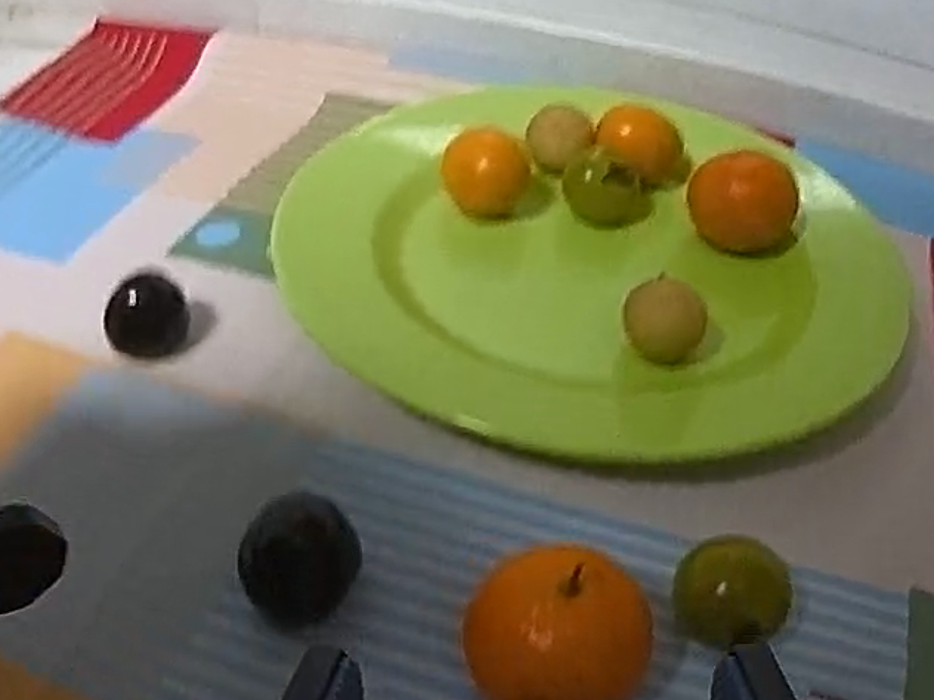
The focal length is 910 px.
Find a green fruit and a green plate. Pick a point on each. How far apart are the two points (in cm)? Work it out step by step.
Green fruit: at (732, 591), depth ~ 19.8 cm
Green plate: at (486, 324), depth ~ 28.4 cm
Gap in the image plane ~ 9.1 cm
Depth gap = 28.4 - 19.8 = 8.6 cm
Straight-line distance = sqrt(gap in the image plane**2 + depth gap**2) = sqrt(9.1**2 + 8.6**2) = 12.5 cm
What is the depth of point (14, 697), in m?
0.18
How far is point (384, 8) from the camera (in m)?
0.39
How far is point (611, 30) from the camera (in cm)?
38.1
